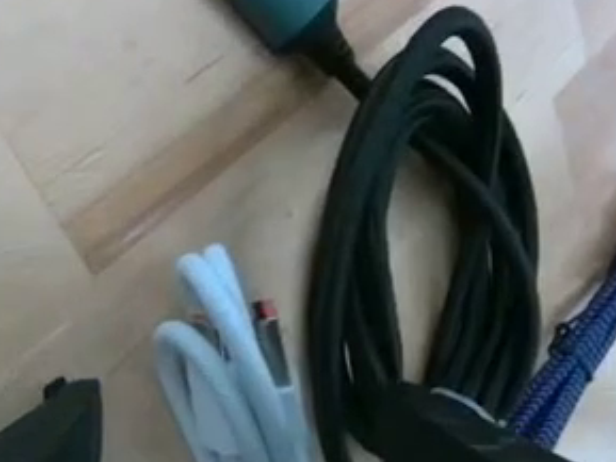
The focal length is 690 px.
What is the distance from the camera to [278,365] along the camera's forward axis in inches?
4.58

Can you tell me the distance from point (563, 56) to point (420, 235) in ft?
0.24

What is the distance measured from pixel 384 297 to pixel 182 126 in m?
0.05

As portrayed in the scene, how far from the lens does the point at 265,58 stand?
5.04 inches

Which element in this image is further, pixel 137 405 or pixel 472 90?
pixel 472 90

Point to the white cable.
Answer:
(241,441)

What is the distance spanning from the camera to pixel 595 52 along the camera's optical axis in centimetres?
21.3

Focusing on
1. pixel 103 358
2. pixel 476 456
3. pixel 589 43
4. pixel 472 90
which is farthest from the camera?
pixel 589 43

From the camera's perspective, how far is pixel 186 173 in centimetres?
11.7

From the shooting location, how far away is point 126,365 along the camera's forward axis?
0.11 m

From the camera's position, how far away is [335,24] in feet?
0.42

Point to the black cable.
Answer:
[431,262]

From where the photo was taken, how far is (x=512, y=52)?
7.23 inches

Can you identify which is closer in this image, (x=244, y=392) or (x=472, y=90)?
(x=244, y=392)

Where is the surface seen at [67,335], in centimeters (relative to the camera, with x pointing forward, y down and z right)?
(10.3, 1.6, -3.8)

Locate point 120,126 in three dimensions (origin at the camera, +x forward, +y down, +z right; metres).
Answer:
(0.108, -0.017, -0.030)

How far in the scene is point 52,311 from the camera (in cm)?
10.1

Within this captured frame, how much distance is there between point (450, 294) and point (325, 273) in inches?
2.01

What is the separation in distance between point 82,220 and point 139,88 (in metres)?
0.02
